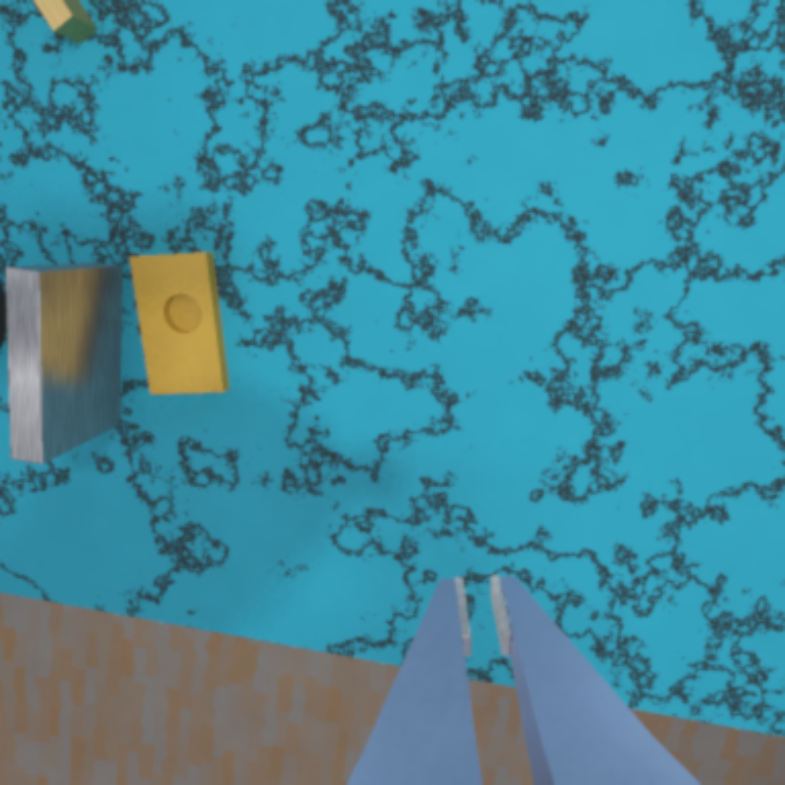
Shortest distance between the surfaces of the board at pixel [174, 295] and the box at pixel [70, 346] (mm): 8 mm
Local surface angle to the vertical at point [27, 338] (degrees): 89 degrees
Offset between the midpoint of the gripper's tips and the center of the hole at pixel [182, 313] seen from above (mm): 142 mm
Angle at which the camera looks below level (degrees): 75 degrees
